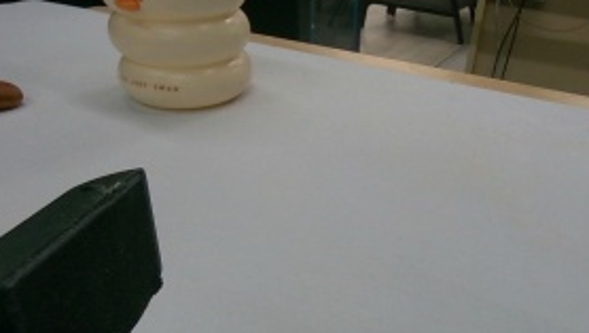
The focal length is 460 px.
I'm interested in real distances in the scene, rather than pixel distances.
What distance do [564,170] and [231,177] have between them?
0.213 meters

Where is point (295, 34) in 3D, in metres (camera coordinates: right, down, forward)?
(0.010, -0.473, 1.701)

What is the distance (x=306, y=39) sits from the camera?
5.717 feet

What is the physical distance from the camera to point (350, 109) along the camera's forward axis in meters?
0.374

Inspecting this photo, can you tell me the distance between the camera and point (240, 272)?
209 millimetres

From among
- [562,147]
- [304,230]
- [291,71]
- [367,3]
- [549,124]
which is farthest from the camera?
[367,3]

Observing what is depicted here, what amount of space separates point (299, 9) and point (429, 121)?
1412mm

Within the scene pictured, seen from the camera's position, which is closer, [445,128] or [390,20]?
[445,128]

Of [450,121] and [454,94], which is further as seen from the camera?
[454,94]

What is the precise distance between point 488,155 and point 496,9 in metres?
1.321

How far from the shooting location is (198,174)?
286 millimetres

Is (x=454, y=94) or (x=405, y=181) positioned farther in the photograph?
(x=454, y=94)

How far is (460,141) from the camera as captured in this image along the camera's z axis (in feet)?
1.058

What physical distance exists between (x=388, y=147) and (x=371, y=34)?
11.028ft

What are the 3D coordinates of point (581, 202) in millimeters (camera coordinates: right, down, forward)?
(167, 20, 248)

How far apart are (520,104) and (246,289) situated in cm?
30.4

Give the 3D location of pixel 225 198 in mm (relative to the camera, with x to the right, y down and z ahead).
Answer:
(-37, 18, 262)

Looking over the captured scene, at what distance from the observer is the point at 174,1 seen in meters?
0.325

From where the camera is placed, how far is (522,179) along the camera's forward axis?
0.273 metres

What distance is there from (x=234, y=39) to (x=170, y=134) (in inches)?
3.42

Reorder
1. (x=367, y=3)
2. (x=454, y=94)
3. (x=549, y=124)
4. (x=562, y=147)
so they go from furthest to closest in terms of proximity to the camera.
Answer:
(x=367, y=3) > (x=454, y=94) > (x=549, y=124) > (x=562, y=147)

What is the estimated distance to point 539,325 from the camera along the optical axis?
0.173m

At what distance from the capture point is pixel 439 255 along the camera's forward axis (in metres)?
0.214
